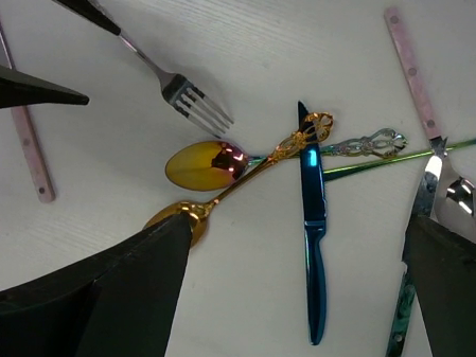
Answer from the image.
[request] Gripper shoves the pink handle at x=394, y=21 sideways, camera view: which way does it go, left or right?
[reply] right
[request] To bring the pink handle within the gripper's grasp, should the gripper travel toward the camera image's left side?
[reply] no
